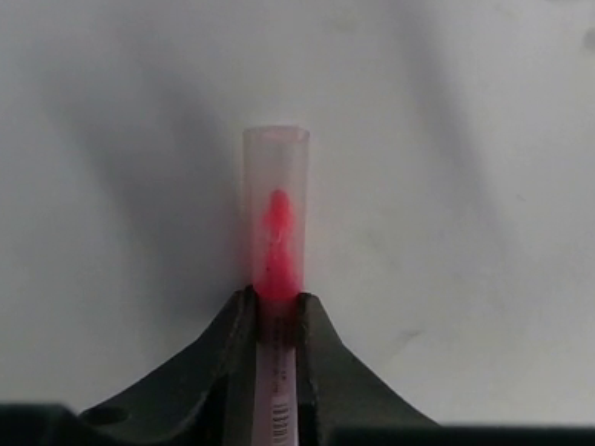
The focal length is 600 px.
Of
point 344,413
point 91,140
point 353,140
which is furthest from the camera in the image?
point 353,140

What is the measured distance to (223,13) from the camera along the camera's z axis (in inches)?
4.77

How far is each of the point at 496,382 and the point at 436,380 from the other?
0.97 inches

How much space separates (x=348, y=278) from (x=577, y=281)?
82 millimetres

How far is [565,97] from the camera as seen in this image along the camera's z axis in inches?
6.25

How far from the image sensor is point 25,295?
13.0cm

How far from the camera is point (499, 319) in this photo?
7.23 inches

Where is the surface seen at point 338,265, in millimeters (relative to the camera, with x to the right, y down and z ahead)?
(11, 11, 155)

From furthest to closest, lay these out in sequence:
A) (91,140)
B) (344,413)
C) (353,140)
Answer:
(353,140) > (91,140) > (344,413)

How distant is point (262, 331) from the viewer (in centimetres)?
14.6

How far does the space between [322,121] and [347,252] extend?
35mm

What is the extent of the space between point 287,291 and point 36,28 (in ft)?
0.250

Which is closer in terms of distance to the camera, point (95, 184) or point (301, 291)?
point (95, 184)

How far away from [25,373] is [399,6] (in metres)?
0.118

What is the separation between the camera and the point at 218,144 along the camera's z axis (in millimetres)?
131

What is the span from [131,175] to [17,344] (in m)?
0.046

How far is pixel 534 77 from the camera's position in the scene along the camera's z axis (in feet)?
0.502

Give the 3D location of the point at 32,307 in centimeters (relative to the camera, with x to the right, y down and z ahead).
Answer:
(-5.8, 1.9, 13.1)

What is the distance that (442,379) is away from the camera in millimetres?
185

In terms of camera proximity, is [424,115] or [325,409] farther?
[424,115]

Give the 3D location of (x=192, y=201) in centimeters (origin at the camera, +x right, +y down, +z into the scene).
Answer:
(-2.3, -0.5, 13.4)

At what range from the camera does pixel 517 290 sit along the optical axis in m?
0.181
